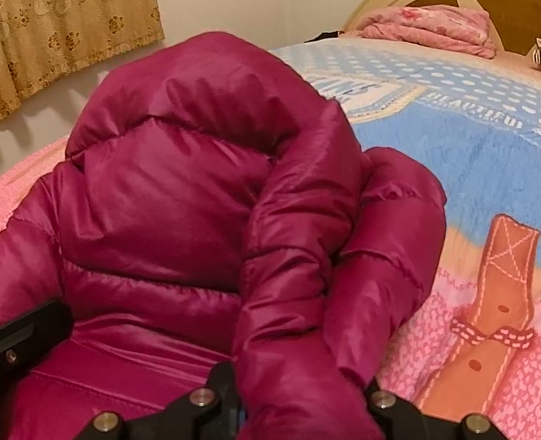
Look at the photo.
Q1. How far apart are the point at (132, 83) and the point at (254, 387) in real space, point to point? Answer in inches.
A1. 5.7 inches

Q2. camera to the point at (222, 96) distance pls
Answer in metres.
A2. 0.126 metres

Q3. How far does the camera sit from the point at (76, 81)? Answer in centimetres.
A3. 115.6 centimetres

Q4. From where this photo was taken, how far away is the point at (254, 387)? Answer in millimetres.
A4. 70 millimetres

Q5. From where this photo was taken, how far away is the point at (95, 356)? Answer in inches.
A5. 4.3 inches

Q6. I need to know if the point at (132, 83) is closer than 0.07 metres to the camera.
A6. No

